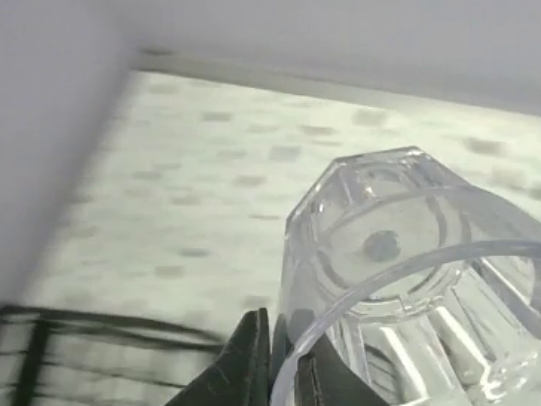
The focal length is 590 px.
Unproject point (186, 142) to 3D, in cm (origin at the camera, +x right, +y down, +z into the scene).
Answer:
(-10.5, -7.5, 75.1)

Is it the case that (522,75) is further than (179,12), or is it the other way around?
(179,12)

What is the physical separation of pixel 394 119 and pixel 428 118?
36 millimetres

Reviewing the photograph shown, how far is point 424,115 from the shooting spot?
594mm

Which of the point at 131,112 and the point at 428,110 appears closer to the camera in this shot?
the point at 428,110

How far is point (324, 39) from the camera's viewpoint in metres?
0.619

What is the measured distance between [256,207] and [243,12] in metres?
0.207

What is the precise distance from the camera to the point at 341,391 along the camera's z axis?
0.090 m

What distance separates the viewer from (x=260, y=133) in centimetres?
69.5

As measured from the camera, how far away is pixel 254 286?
616mm

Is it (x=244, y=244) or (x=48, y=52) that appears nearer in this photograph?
(x=244, y=244)

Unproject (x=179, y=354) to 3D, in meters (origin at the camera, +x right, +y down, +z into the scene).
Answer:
(-0.098, 0.162, 0.618)

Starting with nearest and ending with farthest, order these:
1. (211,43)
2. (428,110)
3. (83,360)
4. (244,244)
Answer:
(428,110) → (244,244) → (83,360) → (211,43)

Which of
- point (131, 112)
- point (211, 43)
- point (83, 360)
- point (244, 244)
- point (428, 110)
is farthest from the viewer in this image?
point (131, 112)

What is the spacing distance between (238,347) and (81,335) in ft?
2.103

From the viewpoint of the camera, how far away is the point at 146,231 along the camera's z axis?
0.727 meters

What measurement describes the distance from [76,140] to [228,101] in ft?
0.800

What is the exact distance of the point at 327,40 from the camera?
24.21 inches

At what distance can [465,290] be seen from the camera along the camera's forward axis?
136 millimetres

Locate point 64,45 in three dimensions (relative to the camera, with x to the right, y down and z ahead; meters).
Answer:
(-0.270, -0.206, 0.796)

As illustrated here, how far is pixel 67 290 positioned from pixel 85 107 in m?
0.259

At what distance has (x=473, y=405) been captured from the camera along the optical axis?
132mm

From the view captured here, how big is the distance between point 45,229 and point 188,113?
10.45 inches
